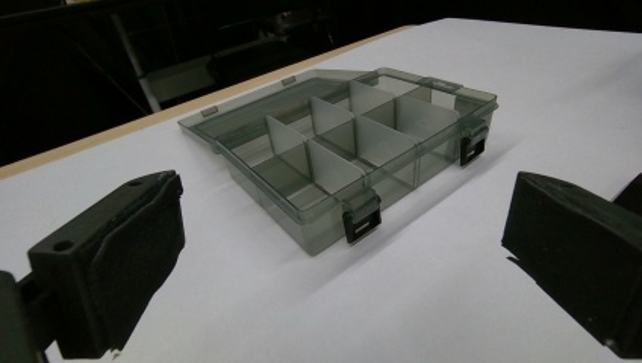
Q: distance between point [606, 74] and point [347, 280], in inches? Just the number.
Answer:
16
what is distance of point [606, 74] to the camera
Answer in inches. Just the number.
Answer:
14
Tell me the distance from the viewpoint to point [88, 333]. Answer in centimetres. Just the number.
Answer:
6
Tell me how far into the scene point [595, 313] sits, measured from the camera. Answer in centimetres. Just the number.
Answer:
7
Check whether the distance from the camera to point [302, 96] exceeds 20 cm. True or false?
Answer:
True
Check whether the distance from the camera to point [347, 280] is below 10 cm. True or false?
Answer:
False
